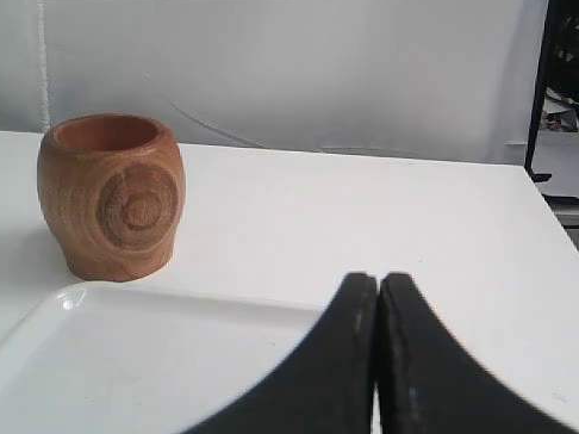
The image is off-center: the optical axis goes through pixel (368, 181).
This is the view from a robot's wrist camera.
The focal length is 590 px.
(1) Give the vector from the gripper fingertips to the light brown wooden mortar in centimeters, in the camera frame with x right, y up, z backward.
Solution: (-18.3, 2.2, -29.6)
